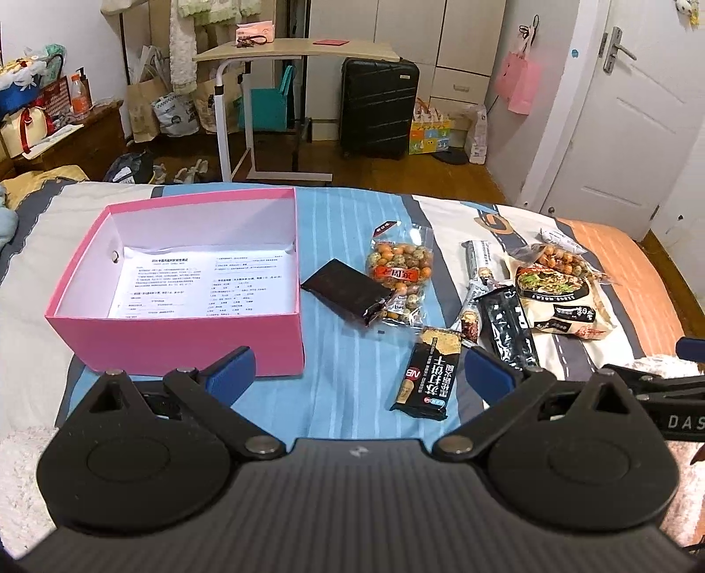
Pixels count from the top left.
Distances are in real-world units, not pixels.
### Judging from the image, how far is point (521,402) from point (423,317)? No need to be exact.
36 cm.

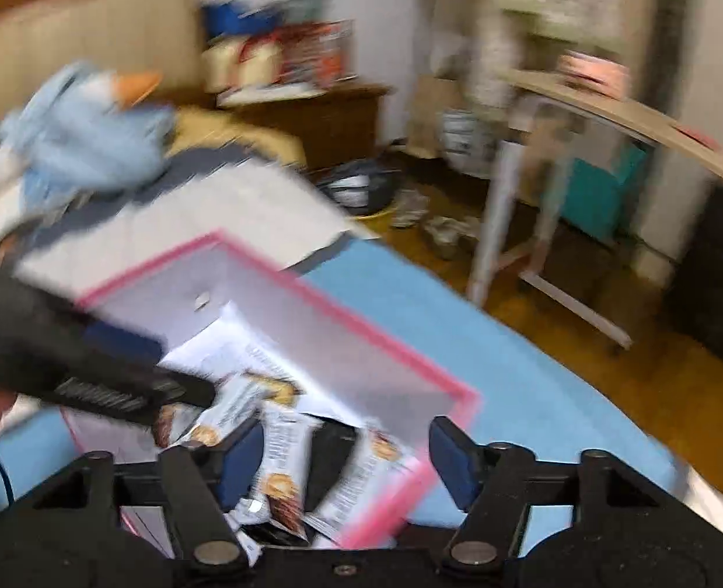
### Judging from the image, how far is point (59,580) from point (599,330)? No need to be exact.
136 cm.

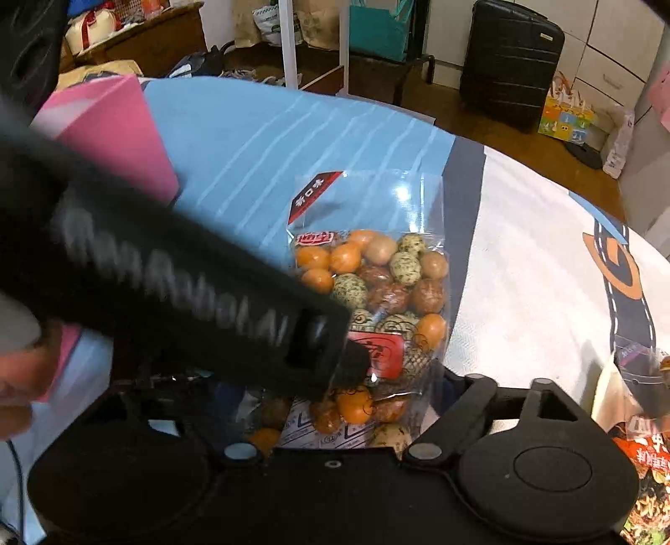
### Judging from the image, how far is point (415,104) from point (147,164)? No need to be exact.
126 cm.

